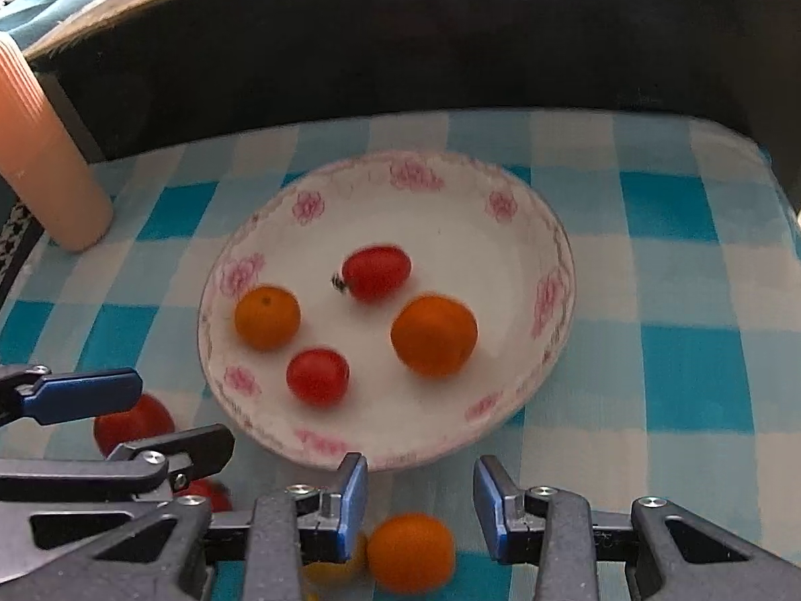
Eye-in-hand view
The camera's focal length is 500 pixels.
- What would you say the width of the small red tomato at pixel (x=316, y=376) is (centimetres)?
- 2.9 centimetres
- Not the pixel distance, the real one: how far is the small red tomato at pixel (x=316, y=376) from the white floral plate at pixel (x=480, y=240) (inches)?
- 4.5 inches
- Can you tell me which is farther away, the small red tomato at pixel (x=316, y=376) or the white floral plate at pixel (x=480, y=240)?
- the white floral plate
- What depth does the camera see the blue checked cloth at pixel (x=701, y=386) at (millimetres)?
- 211 millimetres
